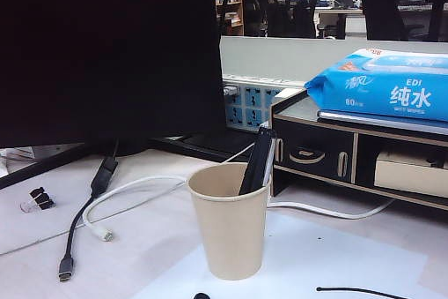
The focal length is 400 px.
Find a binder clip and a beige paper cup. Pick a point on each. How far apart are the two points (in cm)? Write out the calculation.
Binder clip: at (40, 200), depth ≈ 50.7 cm
Beige paper cup: at (231, 218), depth ≈ 33.7 cm
Offset in the image plane ≈ 25.1 cm
Depth offset = 50.7 - 33.7 = 17.0 cm
Distance = √(offset in the image plane² + depth offset²) = √(25.1² + 17.0²) = 30.3 cm
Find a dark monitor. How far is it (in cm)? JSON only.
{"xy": [90, 62], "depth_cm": 53.6}
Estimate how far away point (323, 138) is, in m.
0.45
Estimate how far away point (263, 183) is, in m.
0.34
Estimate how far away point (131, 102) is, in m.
0.57
